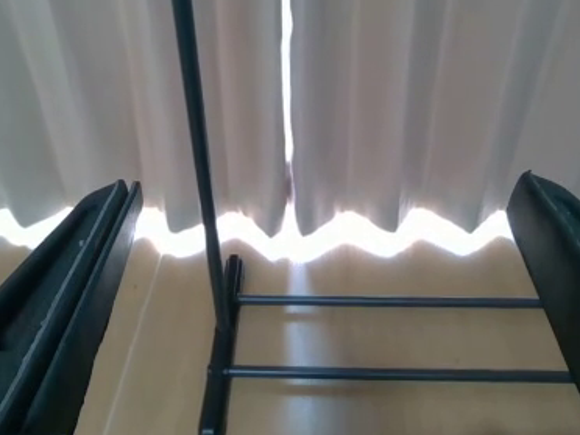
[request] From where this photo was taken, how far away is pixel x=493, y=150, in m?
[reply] 1.016 m.
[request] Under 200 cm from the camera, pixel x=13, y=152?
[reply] Yep.
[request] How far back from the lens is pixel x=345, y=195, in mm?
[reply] 1121 mm.
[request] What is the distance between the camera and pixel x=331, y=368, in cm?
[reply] 88.3 cm.
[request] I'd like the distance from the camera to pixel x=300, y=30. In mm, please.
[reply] 883 mm.
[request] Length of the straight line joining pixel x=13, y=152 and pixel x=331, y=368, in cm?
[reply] 79.6 cm.
